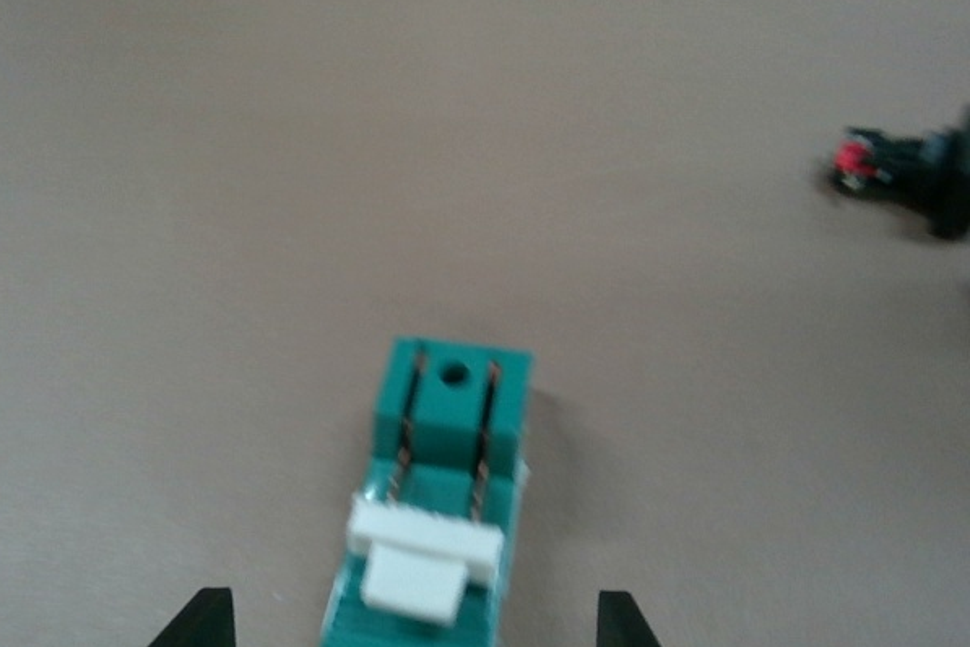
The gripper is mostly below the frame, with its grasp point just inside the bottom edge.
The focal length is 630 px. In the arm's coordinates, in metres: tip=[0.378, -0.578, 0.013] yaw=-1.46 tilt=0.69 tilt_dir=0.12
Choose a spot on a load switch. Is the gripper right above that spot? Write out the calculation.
Load switch: pixel (426, 561)
Going straight down, the gripper lands at: (415, 627)
Gap right in the picture ≈ 0.003 m
Gap up in the picture ≈ 0.011 m
Picture right, in the arm's axes = (cos(yaw), sin(yaw)) = (cos(-1.46), sin(-1.46)) = (0.111, -0.994)
Picture up, in the arm's axes = (-sin(yaw), cos(yaw)) = (0.994, 0.111)
Move = gap right × picture right + gap up × picture up = 0.003 × (0.111, -0.994) + 0.011 × (0.994, 0.111) = (0.011, -0.002) m
Goal = tip + move = (0.378, -0.578) + (0.011, -0.002) = (0.389, -0.580) m
Distance to move = √(0.011² + (-0.002)²) = 0.011 m
Lined up (within 0.02 m)? 0.011 < 0.02, so yes
